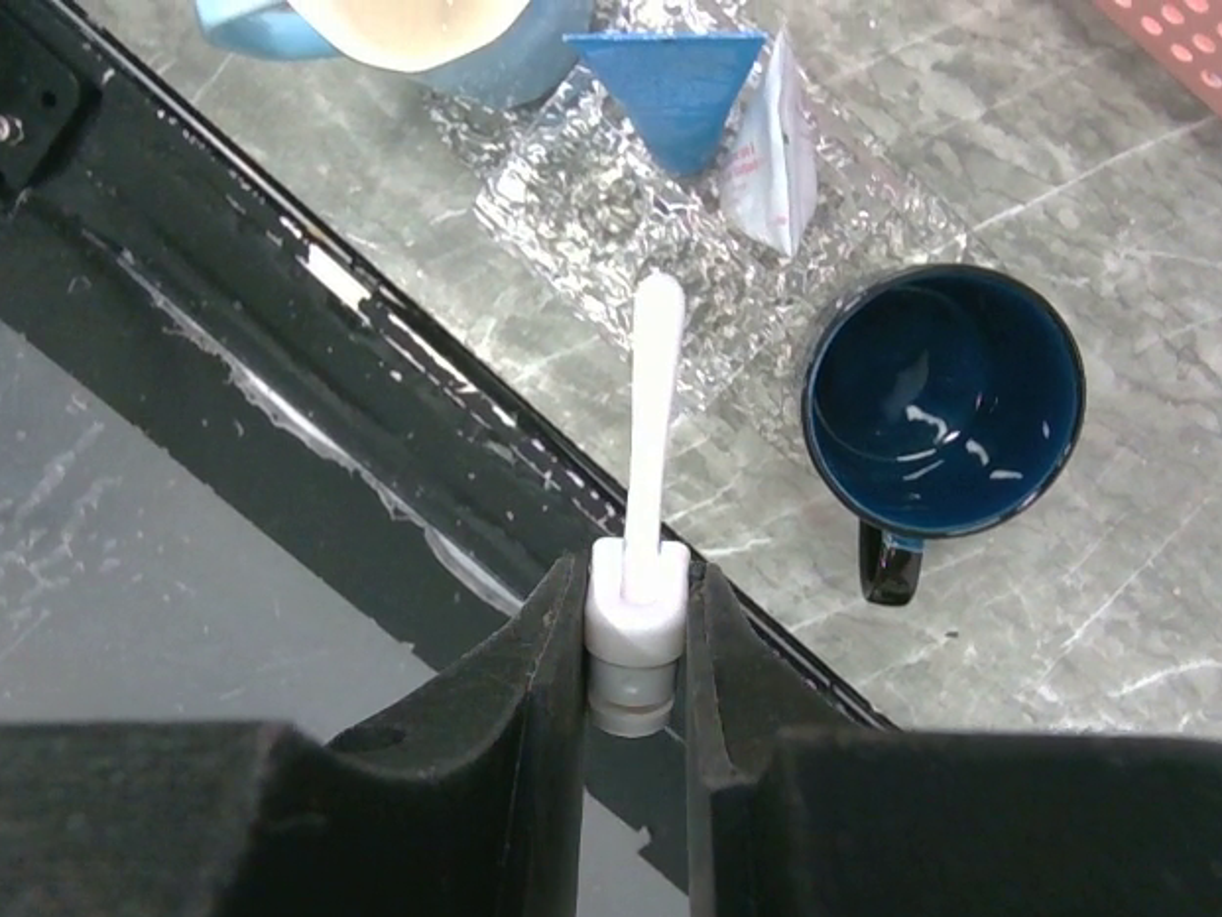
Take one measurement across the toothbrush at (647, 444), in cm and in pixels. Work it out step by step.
Real span ≈ 7.0 cm
Edge pixels: (627, 737), (659, 273)
Span in the image = √((659 - 627)² + (737 - 273)²) = 465 px
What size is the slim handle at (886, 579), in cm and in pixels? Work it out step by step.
Real span ≈ 2.6 cm
Edge pixels: (883, 605), (892, 534)
Span in the image = √((892 - 883)² + (605 - 534)²) = 72 px
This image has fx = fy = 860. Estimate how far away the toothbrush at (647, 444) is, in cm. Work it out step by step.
Depth = focal length × real span / span in the image = 860 × 7.0 / 465 = 12.9 cm
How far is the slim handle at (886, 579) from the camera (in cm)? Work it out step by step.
Depth = focal length × real span / span in the image = 860 × 2.6 / 72 = 31.1 cm
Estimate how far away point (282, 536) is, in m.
0.384
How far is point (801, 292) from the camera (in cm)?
35.1
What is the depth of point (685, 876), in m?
0.413
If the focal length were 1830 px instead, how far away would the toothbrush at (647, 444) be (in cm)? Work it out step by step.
Depth = focal length × real span / span in the image = 1830 × 7.0 / 465 = 27.5 cm
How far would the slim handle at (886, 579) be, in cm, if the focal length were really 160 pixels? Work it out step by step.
Depth = focal length × real span / span in the image = 160 × 2.6 / 72 = 5.8 cm
